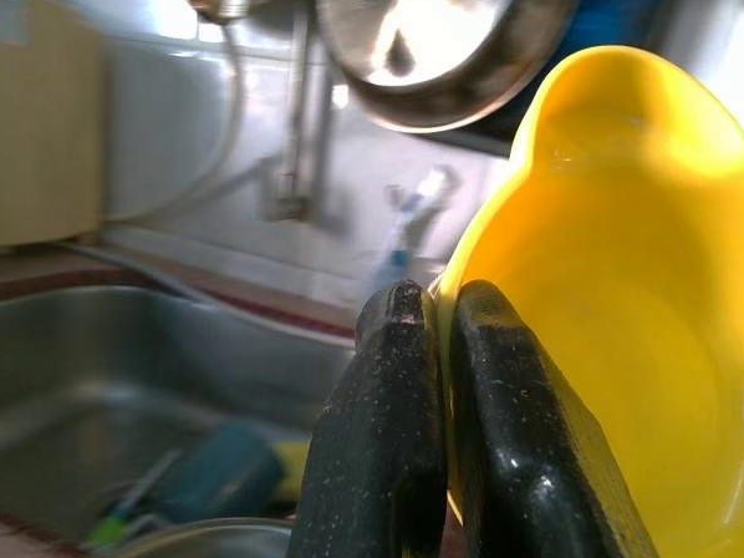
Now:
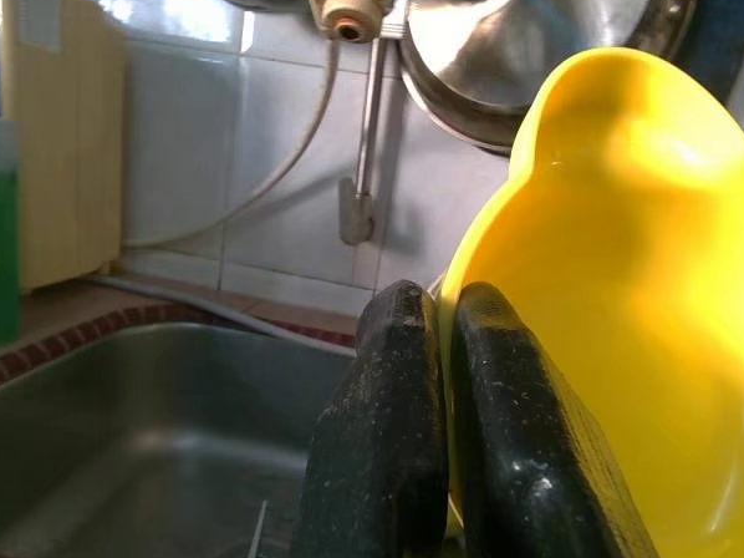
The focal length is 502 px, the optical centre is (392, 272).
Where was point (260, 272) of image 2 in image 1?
[213, 248]
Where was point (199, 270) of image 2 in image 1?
[164, 245]
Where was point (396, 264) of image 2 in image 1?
[328, 244]
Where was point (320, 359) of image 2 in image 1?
[237, 327]
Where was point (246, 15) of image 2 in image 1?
hidden
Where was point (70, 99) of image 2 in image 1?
[36, 86]
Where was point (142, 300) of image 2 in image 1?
[98, 265]
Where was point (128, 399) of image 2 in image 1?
[73, 348]
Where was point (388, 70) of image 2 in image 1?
[318, 57]
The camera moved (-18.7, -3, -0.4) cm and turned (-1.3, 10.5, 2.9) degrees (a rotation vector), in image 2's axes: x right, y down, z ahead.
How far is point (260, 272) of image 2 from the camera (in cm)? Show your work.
In image 1: (213, 248)
Lens distortion: small
With the camera's turn undone = (213, 248) rotated by (1.3, -10.5, -2.9) degrees = (99, 246)
Parallax in x = 99 − 260 = -161 px
Pixels from centre = 99 − 392 = -293 px
Depth = (focal length × move right − pixels from centre × move ahead) / parallax = (502 × (-18.7) − (-293) × (-0.4)) / (-161) = (-9387.4 − 117.2) / (-161) = -9504.6 / (-161) = 59.0 cm
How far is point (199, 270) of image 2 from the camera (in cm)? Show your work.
In image 1: (164, 245)
Lens distortion: small
With the camera's turn undone = (164, 245) rotated by (1.3, -10.5, -2.9) degrees = (40, 245)
Parallax in x = 40 − 199 = -159 px
Pixels from centre = 40 − 392 = -352 px
Depth = (focal length × move right − pixels from centre × move ahead) / parallax = (502 × (-18.7) − (-352) × (-0.4)) / (-159) = (-9387.4 − 140.8) / (-159) = -9528.2 / (-159) = 59.9 cm
